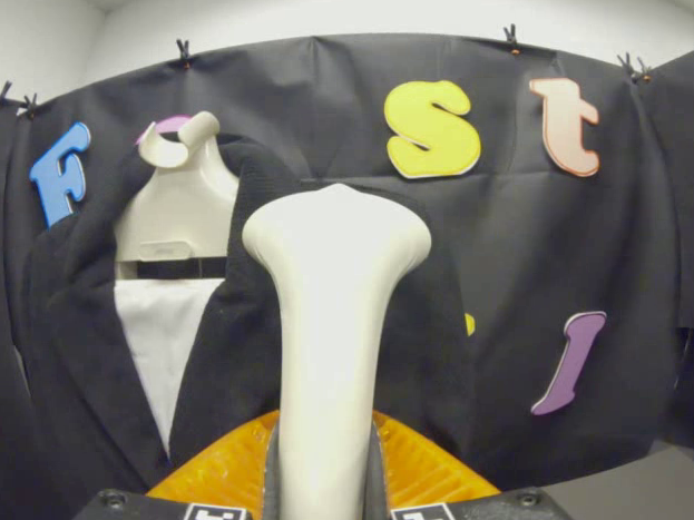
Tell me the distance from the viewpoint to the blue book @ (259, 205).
Not found.
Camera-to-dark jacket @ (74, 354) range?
21.7 centimetres.
